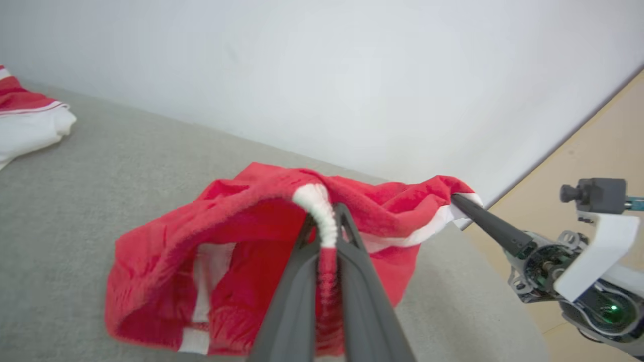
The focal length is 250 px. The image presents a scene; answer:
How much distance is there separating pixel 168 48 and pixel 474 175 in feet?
3.847

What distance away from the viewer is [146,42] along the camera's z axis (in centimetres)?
39.8

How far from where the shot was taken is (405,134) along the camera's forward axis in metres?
0.775

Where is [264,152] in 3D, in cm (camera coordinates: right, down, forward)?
(-9.0, -3.5, 39.8)

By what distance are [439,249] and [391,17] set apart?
488 mm

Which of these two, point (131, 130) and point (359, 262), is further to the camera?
point (131, 130)

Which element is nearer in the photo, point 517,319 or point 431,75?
point 517,319

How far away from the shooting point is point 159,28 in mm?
393

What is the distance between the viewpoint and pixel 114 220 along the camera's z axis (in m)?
0.194

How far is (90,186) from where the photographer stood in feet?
0.671

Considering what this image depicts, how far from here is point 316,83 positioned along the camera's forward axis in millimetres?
556

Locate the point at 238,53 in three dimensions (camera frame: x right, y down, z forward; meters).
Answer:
(-0.154, -0.226, 0.460)

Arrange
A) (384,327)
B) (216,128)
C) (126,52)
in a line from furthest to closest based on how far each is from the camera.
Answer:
(216,128), (126,52), (384,327)

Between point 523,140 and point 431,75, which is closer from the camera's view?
point 431,75

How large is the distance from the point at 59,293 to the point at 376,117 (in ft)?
2.193

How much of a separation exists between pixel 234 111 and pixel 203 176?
28.8 centimetres

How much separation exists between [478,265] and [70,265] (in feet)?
2.126

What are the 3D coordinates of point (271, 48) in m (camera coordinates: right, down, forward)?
(-0.095, -0.243, 0.477)

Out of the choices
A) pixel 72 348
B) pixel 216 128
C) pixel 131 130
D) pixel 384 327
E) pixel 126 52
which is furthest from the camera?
pixel 216 128

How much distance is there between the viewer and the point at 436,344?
10.85 inches

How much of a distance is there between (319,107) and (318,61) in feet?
0.355

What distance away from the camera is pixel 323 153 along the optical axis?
697 millimetres

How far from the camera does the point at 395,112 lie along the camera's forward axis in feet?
2.295
